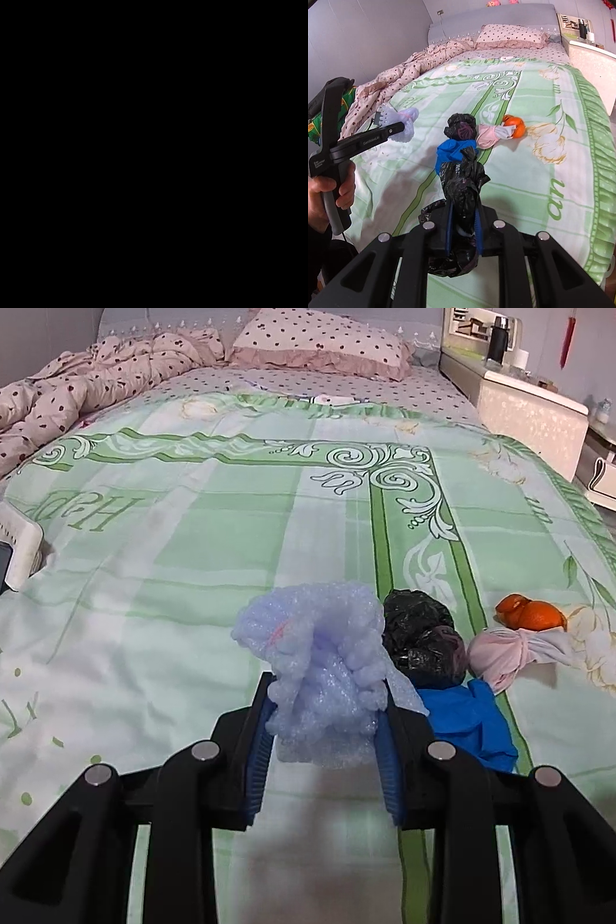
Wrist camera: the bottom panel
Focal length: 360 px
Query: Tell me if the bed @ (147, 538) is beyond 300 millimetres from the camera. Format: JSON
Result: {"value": true}
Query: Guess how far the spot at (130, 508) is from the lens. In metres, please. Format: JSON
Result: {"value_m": 0.395}
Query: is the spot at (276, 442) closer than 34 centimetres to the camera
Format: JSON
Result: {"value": false}
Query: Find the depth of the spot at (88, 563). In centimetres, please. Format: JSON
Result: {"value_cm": 32.6}
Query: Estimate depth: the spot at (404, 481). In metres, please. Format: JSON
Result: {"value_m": 0.455}
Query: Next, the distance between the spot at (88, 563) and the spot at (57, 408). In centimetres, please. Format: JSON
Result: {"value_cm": 80.0}
